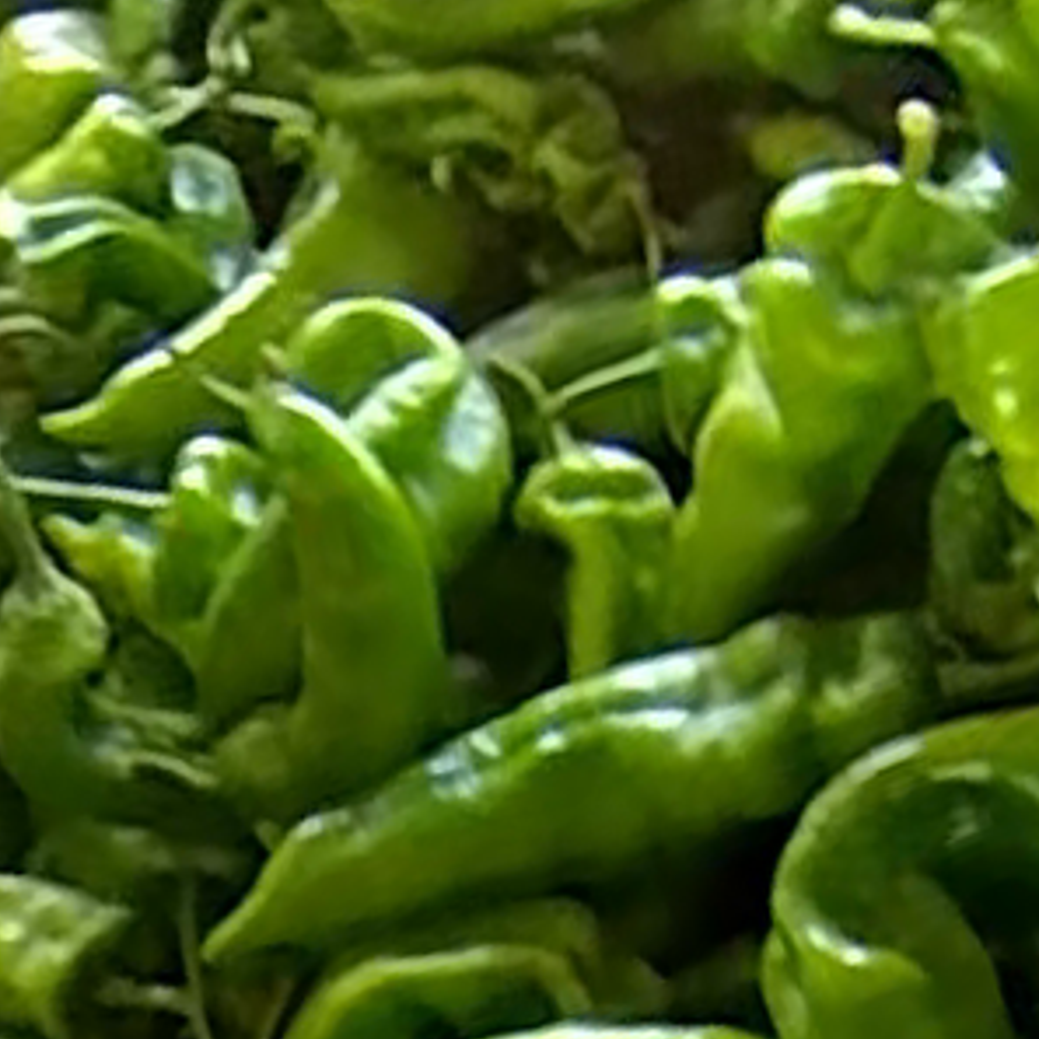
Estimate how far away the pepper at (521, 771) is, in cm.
52.8
